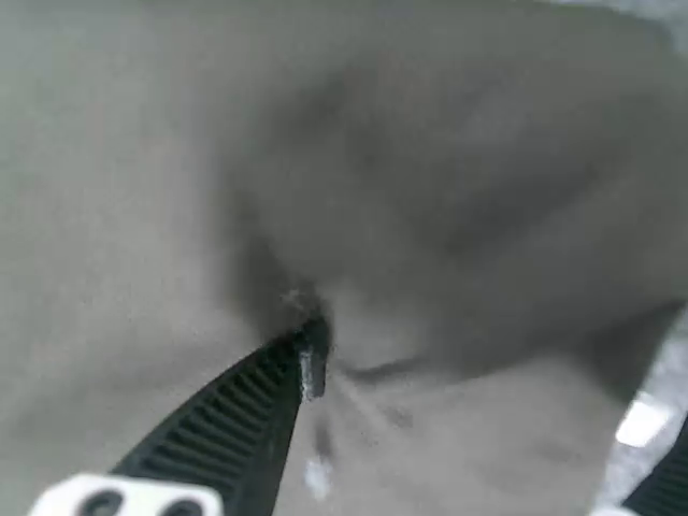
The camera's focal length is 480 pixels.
- closest to lens, the point at 53,252 or the point at 522,88: the point at 522,88
- straight-line distance the point at 122,177 to the point at 522,88: 9.5 centimeters
- depth at the point at 122,177: 11.7 centimeters
